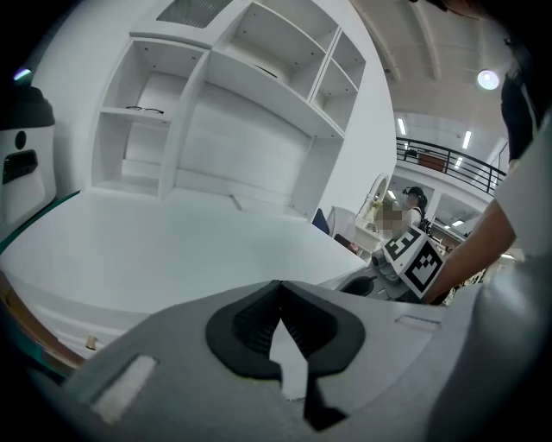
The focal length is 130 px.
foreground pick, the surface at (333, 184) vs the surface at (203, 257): the surface at (203, 257)
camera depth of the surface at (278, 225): 51.6 cm
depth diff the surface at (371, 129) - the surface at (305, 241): 55.9 cm
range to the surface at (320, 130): 61.6 cm
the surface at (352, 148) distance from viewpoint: 99.5 cm
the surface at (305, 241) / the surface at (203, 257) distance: 34.5 cm
